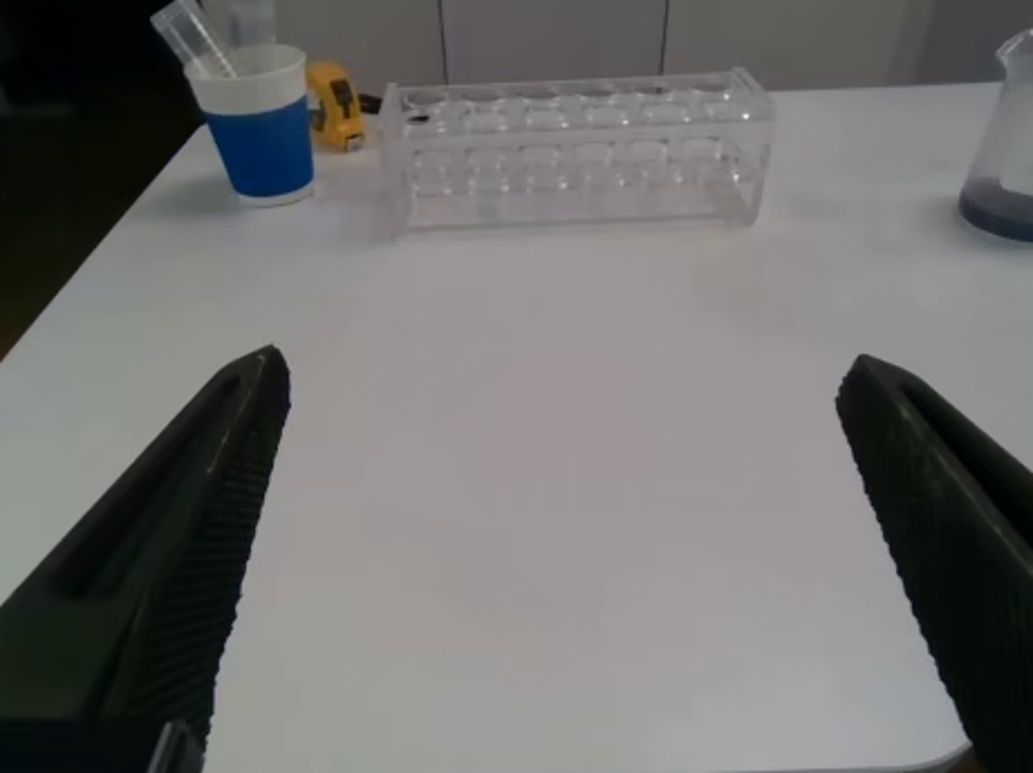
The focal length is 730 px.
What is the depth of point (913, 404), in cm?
10.3
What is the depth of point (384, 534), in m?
0.288
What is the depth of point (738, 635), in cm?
24.8
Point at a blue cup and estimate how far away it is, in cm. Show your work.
Pixel: (252, 104)
Edges: (248, 77), (285, 202)
Apparent size = √((285 - 248)² + (202 - 77)²) = 130 px
Actual size ≈ 8.4 cm
Distance = focal length · actual size / apparent size = 730 · 8.4 / 130 = 47.2 cm
